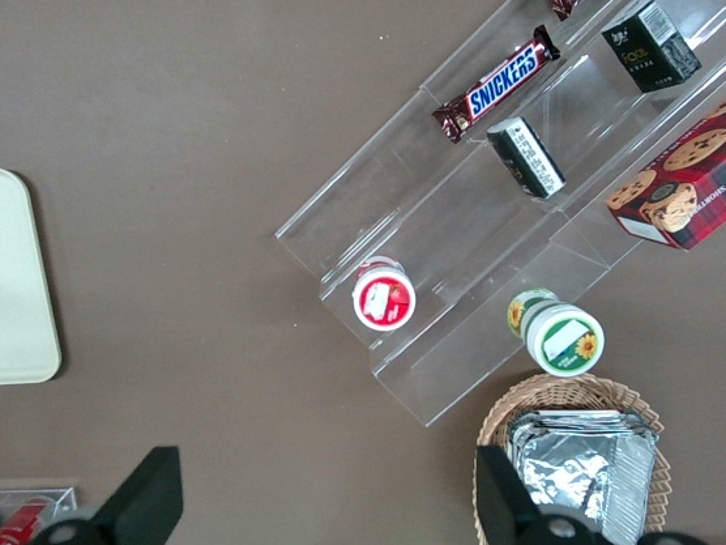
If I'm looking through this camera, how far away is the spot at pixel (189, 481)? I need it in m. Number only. 0.682
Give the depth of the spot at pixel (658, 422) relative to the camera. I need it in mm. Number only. 570
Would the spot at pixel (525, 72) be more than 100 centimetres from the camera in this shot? No.
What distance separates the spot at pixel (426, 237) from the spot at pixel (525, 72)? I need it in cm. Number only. 19.7
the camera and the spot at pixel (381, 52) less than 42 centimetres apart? No.
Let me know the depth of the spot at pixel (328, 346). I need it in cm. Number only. 61.8
